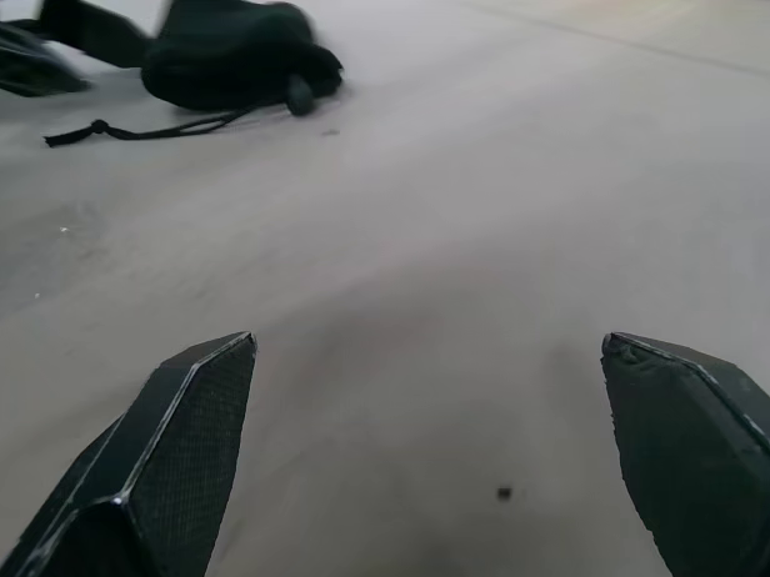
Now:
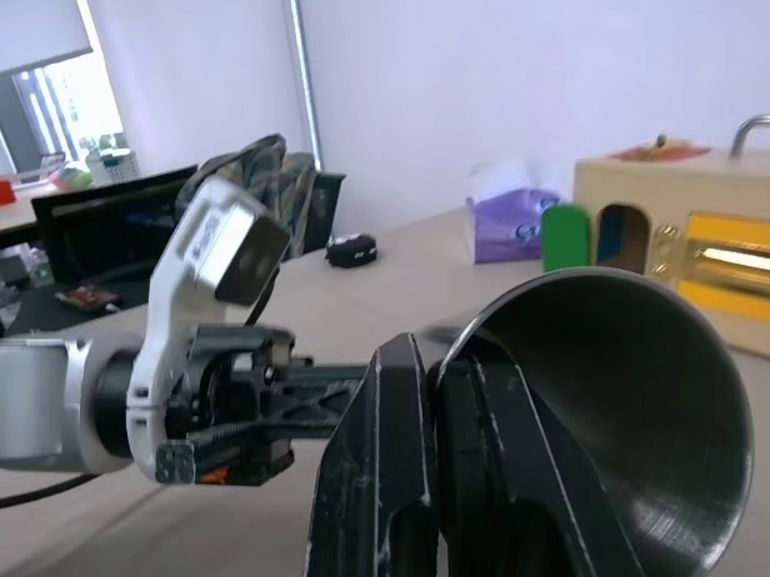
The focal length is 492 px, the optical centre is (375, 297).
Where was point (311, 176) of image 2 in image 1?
out of view
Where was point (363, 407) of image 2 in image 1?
on the gripper
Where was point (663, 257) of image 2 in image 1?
out of view
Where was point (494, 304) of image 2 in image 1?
moved
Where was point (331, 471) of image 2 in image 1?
on the gripper
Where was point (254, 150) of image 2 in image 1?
out of view
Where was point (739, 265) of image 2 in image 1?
out of view
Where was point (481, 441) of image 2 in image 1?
on the gripper
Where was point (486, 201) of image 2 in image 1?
out of view
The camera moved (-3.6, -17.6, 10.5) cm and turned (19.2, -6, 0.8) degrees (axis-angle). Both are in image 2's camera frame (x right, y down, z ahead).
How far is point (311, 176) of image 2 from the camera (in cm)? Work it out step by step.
Match in image 1: out of view, so can't triangulate
Estimated depth ~ 104.0 cm
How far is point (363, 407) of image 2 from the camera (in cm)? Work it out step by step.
Match in image 1: it moves with the camera, so can't triangulate
Estimated depth ~ 7.0 cm
